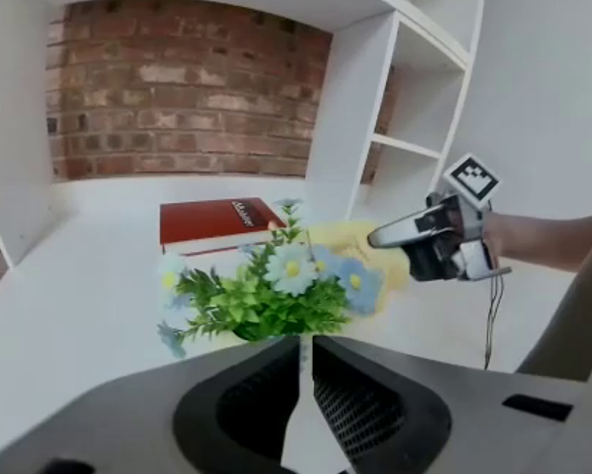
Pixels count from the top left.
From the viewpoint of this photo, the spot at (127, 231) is 41 centimeters away.
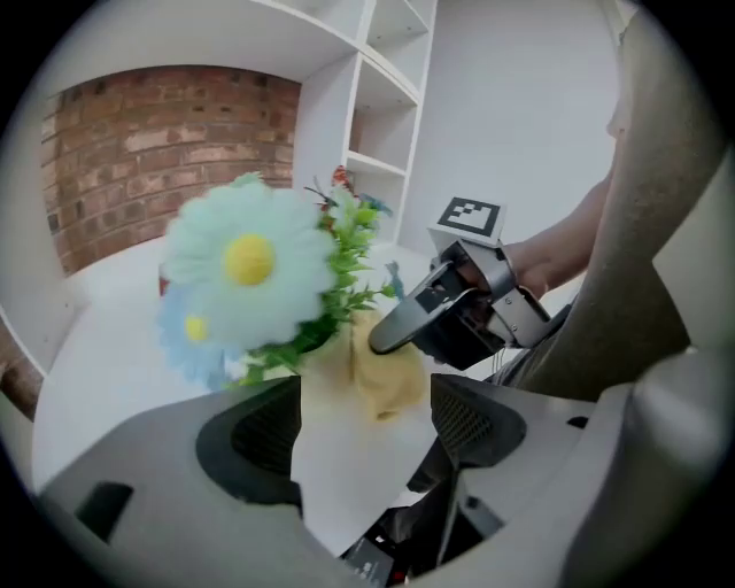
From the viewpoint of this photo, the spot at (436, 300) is 14 centimeters away.
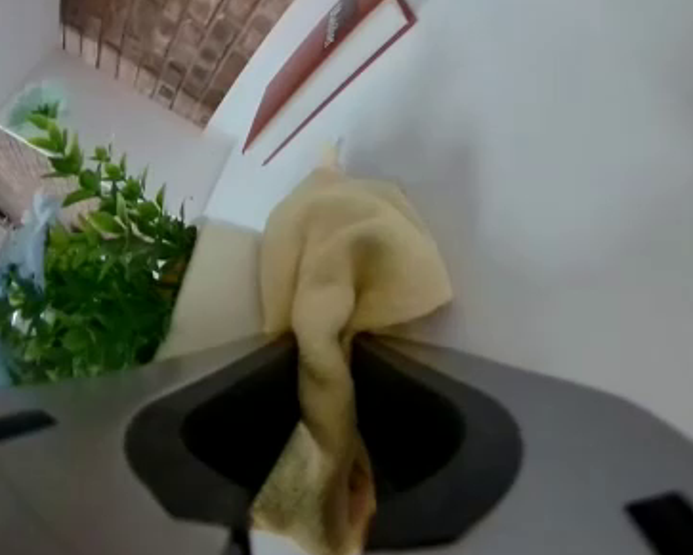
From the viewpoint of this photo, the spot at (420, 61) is 17 centimeters away.
